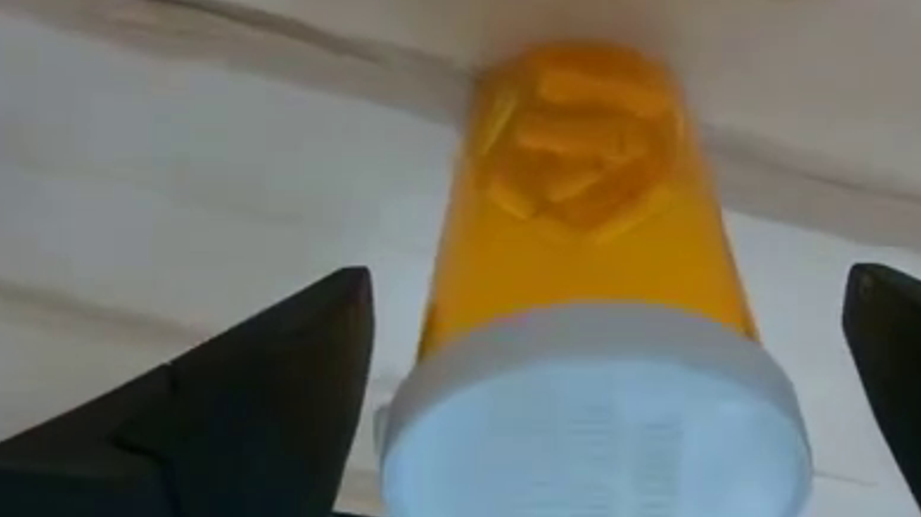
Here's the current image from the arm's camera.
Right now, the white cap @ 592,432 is 3.7 cm from the gripper tips.
